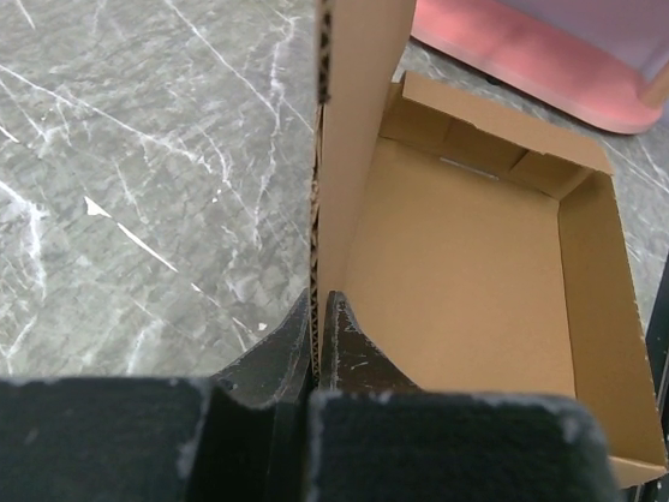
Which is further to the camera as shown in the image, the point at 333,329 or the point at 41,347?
the point at 41,347

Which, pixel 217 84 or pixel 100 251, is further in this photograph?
pixel 217 84

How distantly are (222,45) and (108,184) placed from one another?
23.2cm

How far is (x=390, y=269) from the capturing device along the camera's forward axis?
33.8 centimetres

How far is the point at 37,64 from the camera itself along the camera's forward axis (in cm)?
44.4

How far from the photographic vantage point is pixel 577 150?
1.211 feet

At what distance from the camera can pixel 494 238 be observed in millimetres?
376

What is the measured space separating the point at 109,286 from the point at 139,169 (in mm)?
113

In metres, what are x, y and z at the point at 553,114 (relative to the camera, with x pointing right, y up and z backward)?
(0.275, 0.171, -0.580)

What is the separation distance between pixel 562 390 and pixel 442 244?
132mm

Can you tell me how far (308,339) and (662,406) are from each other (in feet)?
1.297

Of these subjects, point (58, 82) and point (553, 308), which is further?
point (58, 82)

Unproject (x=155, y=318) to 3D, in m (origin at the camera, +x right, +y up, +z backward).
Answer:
(-0.122, -0.046, -0.324)

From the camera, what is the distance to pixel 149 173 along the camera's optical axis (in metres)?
0.395

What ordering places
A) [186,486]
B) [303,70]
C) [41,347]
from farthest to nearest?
[303,70] → [41,347] → [186,486]

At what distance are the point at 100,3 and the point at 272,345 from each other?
57.2 cm

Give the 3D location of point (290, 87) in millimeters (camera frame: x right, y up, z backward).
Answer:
(-48, 176, -503)

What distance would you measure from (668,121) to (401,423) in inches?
32.15

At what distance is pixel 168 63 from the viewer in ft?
1.589

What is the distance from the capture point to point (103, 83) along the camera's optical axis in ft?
1.468

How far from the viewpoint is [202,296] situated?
13.43 inches

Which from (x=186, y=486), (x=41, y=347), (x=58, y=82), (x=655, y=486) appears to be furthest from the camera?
(x=58, y=82)

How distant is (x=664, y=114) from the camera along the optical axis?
65.9 cm
